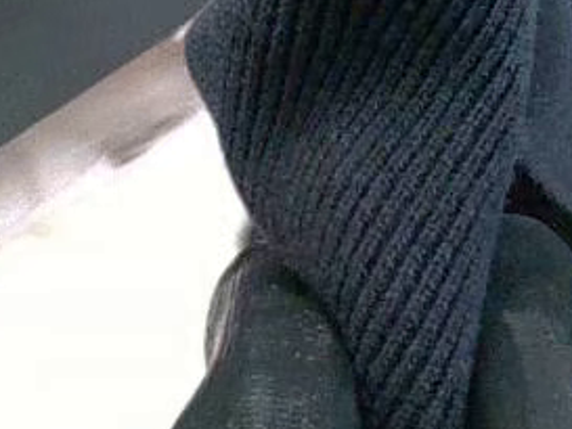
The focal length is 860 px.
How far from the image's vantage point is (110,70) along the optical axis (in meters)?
0.90

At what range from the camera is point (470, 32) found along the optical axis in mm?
69

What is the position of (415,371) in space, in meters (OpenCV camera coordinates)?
(0.010, 0.012, 0.066)

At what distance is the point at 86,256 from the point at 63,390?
0.582 ft

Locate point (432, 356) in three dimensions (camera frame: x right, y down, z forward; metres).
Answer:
(0.011, 0.011, 0.066)

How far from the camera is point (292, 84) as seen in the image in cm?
7.4

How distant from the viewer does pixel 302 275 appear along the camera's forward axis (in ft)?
0.24

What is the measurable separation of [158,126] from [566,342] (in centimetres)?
110.0

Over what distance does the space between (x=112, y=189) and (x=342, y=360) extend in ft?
3.40

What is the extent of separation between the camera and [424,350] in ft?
0.22

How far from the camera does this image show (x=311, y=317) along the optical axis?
0.07 m

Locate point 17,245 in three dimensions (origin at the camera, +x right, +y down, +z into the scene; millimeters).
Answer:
(-325, 38, 1044)

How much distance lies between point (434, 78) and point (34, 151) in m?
1.14

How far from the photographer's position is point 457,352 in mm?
66

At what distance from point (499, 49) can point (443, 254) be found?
0.058 feet

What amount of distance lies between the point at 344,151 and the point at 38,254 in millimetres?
1005

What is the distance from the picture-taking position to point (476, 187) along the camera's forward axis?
2.71 inches

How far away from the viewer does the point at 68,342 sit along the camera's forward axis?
0.94 metres
